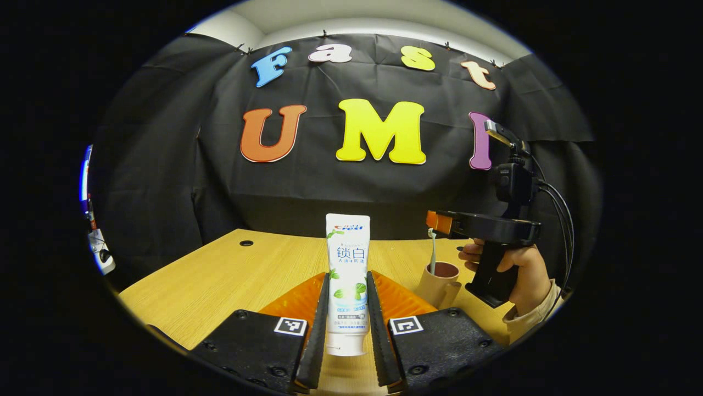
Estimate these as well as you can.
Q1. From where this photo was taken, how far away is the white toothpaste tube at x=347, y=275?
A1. The z-distance from the camera to the white toothpaste tube at x=347, y=275 is 11.9 centimetres.

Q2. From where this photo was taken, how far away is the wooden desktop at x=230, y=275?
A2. The z-distance from the camera to the wooden desktop at x=230, y=275 is 31.7 centimetres.

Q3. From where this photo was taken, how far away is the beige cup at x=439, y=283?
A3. The z-distance from the camera to the beige cup at x=439, y=283 is 23.7 centimetres.

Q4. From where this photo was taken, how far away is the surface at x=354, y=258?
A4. The z-distance from the camera to the surface at x=354, y=258 is 12.8 centimetres.

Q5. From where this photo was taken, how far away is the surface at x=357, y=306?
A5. The z-distance from the camera to the surface at x=357, y=306 is 10.3 centimetres.

